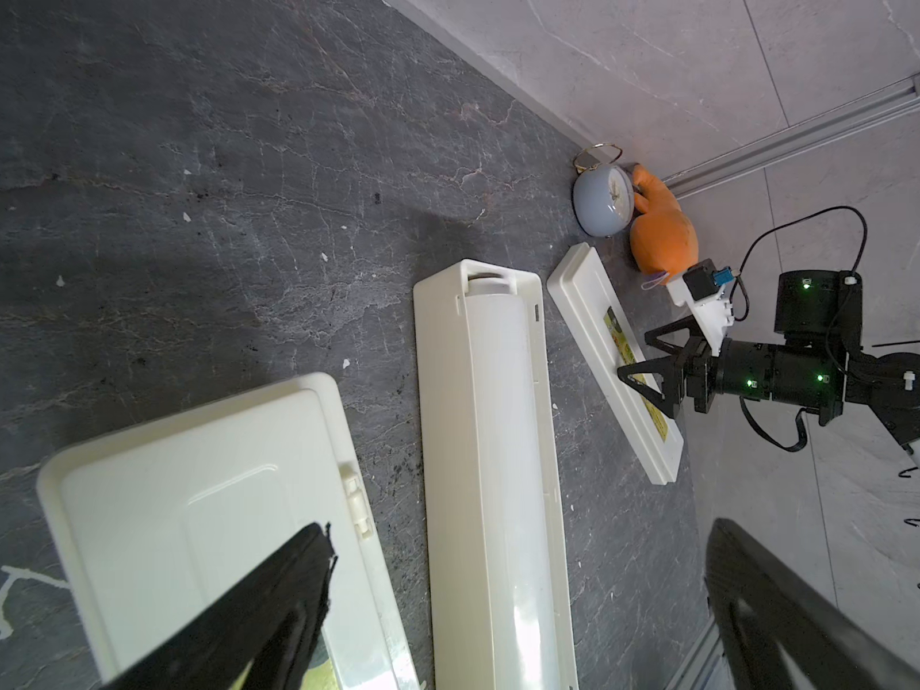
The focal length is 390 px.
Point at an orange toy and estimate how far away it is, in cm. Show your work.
Pixel: (663, 233)
Edge pixels: (630, 237), (679, 205)
Apparent size = √((679 − 630)² + (237 − 205)²) = 59 px
Physical size ≈ 8.9 cm
Depth = focal length × physical size ÷ apparent size = 390 × 8.9 ÷ 59 = 58.8 cm
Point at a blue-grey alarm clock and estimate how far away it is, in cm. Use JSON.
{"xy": [602, 188], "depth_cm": 49.3}
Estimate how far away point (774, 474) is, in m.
0.66
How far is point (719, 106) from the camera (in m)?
0.57
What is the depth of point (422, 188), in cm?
33.2
